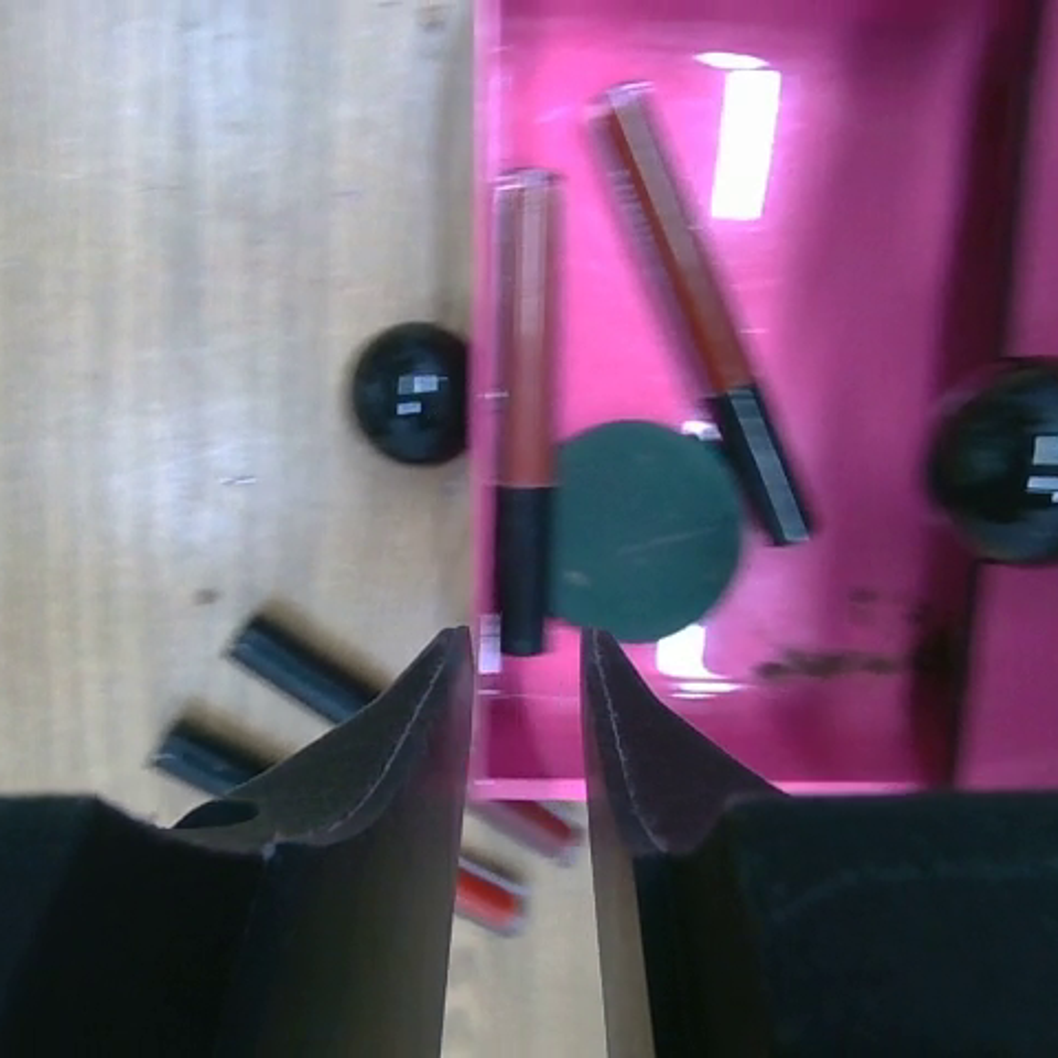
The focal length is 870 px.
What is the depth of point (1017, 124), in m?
0.14
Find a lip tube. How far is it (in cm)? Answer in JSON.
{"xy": [664, 225], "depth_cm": 18.1}
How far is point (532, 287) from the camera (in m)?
0.18
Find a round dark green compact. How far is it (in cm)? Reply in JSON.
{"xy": [649, 523], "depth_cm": 19.8}
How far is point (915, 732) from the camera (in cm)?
21.2
